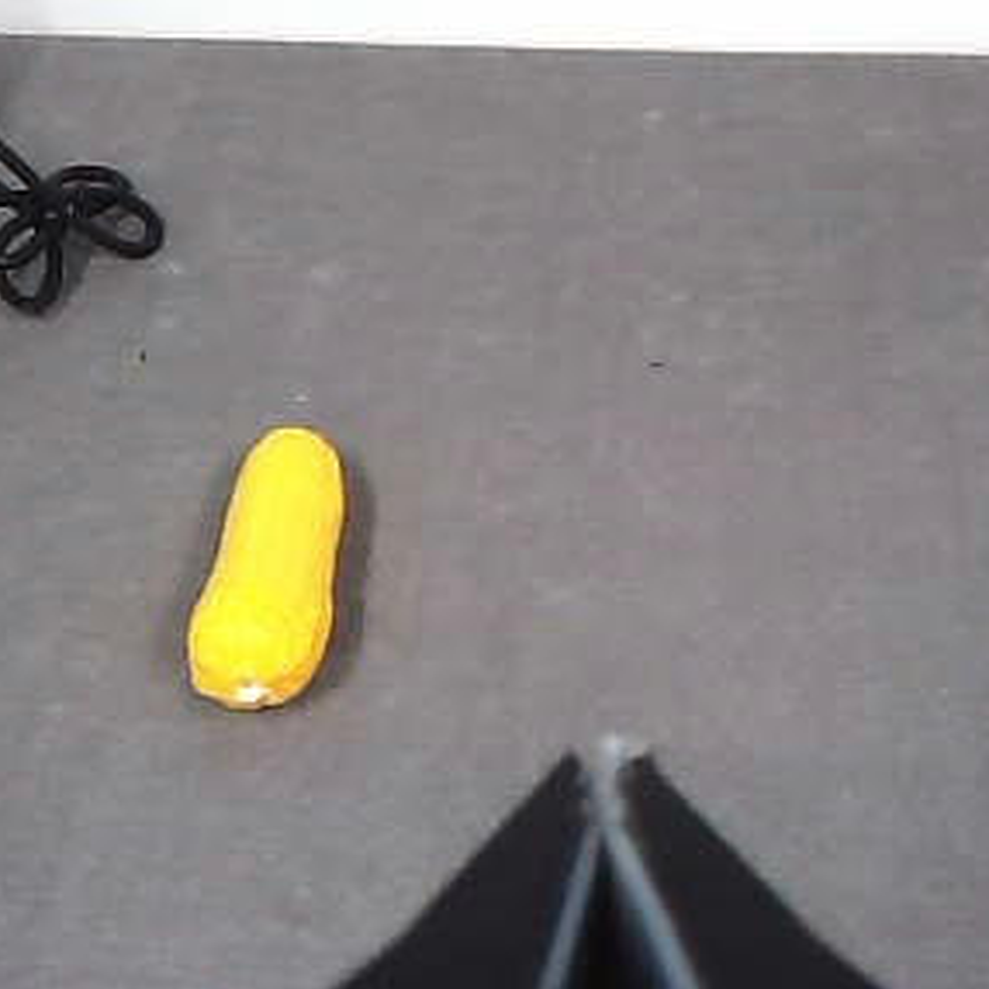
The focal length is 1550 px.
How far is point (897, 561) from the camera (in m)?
0.597
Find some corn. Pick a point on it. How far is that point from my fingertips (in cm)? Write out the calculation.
Where the fingertips would meet: pixel (614, 789), depth ≈ 13.4 cm
Corn: pixel (271, 568), depth ≈ 53.4 cm
Ahead = object depth − fingertip depth = 53.4 − 13.4 = 40.0 cm
Right of the fingertips ≈ -11.8 cm
Down from the fingertips ≈ 0.2 cm
Straight-line distance = √(ahead² + right² + down²) = √(40.0² + (-11.8)² + 0.2²) = 41.7 cm
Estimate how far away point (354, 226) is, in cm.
74.7
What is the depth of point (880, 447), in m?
0.645
